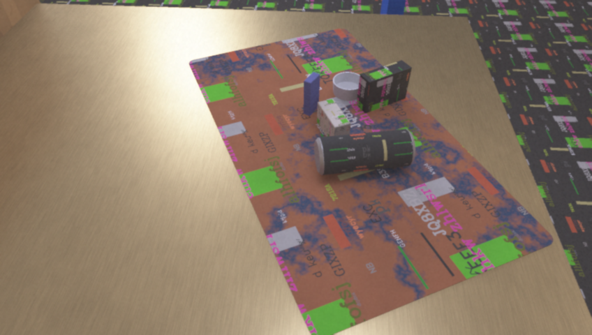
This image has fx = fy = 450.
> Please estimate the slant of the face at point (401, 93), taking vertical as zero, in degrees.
0 deg
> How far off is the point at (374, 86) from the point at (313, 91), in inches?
3.8in
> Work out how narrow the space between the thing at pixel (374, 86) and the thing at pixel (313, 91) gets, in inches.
2.5in
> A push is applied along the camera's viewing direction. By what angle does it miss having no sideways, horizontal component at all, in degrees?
45 deg
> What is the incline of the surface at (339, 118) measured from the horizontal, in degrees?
0 deg
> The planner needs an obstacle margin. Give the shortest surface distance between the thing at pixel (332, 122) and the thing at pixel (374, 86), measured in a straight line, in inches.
2.1in
